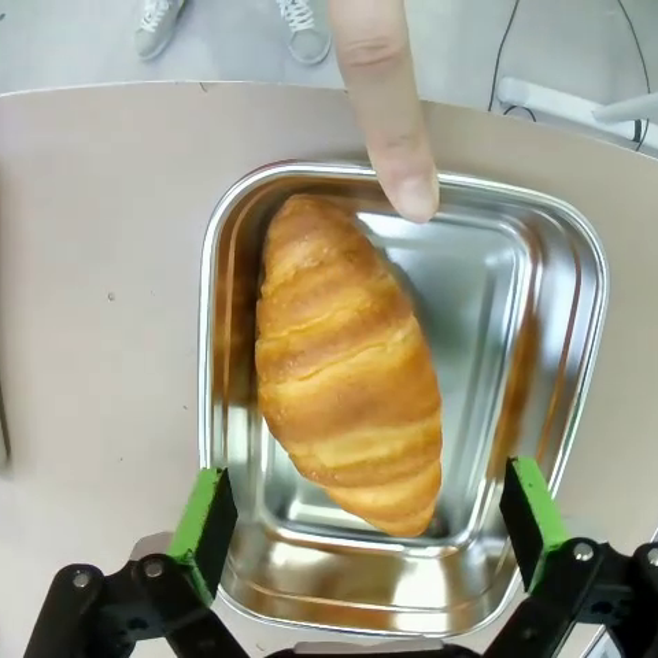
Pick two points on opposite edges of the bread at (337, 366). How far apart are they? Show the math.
True span: about 6.4 cm
Opposite edges: (255, 370), (430, 362)
Span in the image = sqrt((430 - 255)^2 + (370 - 362)^2) = 175 px
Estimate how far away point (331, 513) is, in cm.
23.8
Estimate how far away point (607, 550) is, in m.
0.109
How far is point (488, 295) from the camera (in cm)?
20.2
